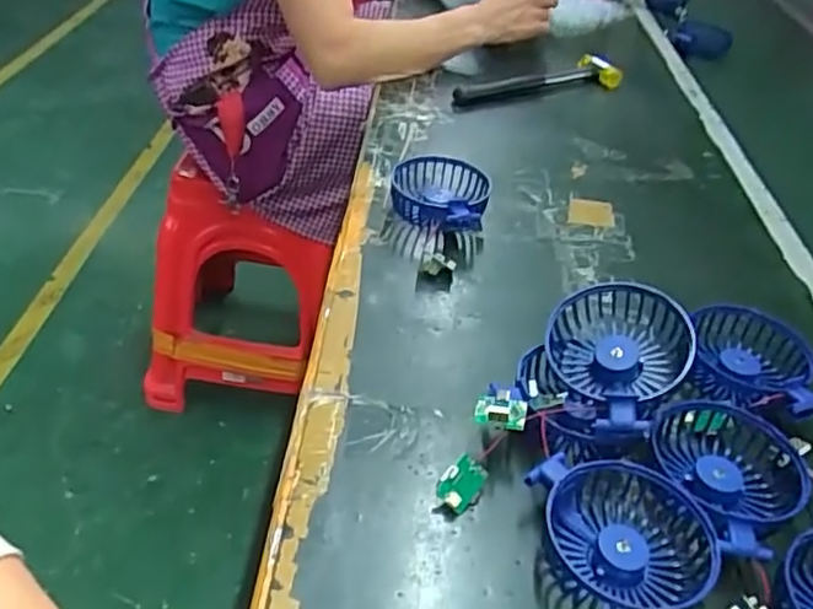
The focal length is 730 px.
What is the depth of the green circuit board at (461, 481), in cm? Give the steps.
Endpoints: (476, 460), (442, 506)
Actual size ≈ 3.3 cm
Size in pixels = √((476 − 442)² + (506 − 460)²) = 57 px
Depth = focal length × actual size ÷ size in pixels = 730 × 3.3 ÷ 57 = 42.3 cm
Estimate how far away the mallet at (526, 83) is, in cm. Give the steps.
Endpoints: (452, 91), (621, 71)
Actual size ≈ 21.5 cm
Size in pixels = √((621 − 452)² + (91 − 71)²) = 170 px
Depth = focal length × actual size ÷ size in pixels = 730 × 21.5 ÷ 170 = 92.3 cm
